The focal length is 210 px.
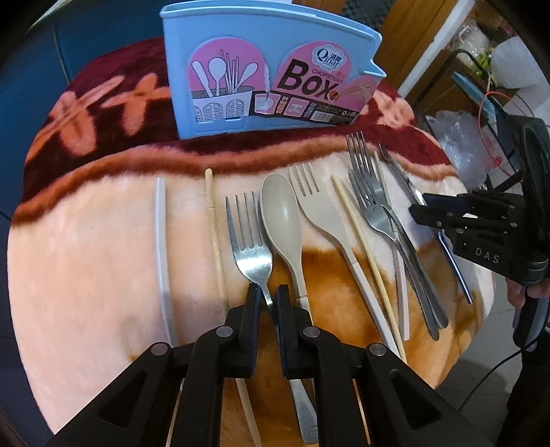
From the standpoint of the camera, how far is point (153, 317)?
4.12 inches

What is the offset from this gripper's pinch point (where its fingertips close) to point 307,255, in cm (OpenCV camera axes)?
(2.4, -2.2, 0.5)

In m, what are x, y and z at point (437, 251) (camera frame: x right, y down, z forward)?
(0.166, 0.016, 0.163)

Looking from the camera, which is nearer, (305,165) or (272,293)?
(272,293)

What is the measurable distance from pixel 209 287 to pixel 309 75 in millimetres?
161

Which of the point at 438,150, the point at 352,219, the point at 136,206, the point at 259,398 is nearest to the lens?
the point at 259,398

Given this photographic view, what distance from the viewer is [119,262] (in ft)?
0.36

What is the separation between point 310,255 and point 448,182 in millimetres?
247

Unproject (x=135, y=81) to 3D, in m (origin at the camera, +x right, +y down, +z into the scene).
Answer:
(-0.162, -0.186, 0.165)

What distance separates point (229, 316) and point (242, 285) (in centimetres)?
3.3

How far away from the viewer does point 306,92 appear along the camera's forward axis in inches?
5.42

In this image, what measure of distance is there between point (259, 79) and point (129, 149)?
0.378 feet

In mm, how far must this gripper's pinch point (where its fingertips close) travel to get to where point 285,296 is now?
30

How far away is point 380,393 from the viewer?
0.04m

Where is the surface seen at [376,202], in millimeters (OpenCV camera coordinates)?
(87, -27, 159)

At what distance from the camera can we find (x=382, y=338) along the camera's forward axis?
0.12m

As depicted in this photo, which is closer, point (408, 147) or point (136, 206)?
point (136, 206)

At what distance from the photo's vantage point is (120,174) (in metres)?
0.13

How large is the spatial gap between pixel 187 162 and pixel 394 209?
0.579 ft

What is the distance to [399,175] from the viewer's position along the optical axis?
183 millimetres

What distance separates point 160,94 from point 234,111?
0.10 metres

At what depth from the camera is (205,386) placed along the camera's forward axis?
0.05m

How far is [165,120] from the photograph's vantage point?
0.504ft

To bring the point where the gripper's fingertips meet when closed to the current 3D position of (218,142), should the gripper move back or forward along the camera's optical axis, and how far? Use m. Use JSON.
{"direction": "forward", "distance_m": 0.022}

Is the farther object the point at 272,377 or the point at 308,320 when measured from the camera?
the point at 272,377

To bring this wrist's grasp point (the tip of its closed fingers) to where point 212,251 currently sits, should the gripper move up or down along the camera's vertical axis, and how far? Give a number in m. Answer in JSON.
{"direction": "up", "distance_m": 0.025}

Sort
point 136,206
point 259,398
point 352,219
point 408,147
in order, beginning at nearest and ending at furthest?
point 259,398 < point 136,206 < point 352,219 < point 408,147
